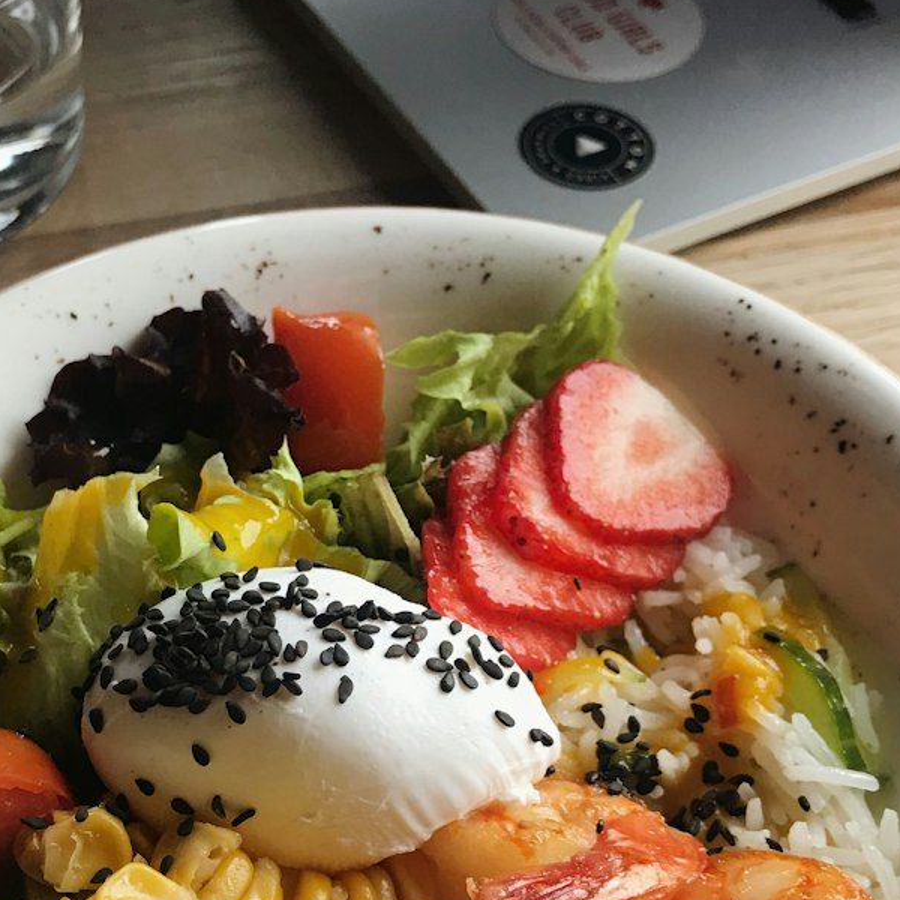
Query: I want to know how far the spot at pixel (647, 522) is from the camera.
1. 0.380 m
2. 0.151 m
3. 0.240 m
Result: 1
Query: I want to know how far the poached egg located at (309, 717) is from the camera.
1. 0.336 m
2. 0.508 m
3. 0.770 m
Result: 1
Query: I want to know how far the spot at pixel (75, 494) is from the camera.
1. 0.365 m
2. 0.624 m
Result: 1
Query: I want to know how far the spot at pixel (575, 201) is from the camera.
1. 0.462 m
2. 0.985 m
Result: 1
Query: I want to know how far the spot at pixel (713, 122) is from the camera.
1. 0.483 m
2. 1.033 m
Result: 1
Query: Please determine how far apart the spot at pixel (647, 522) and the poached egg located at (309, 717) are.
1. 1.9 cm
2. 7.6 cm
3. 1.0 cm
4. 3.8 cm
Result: 2
